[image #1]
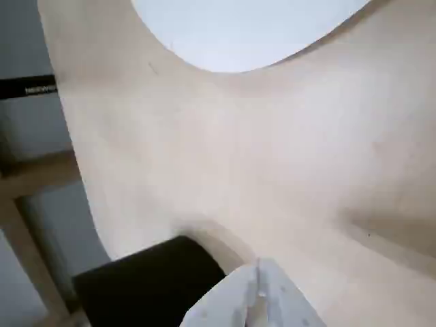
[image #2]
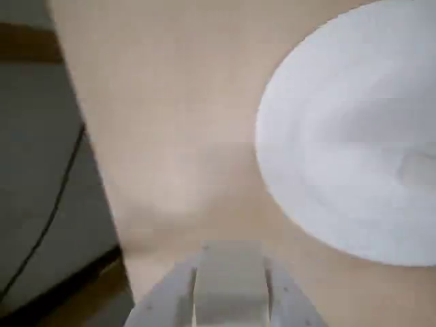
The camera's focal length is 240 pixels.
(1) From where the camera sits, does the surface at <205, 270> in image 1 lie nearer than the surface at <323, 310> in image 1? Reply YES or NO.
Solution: NO.
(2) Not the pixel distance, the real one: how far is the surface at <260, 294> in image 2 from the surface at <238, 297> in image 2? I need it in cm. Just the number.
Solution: 0.8
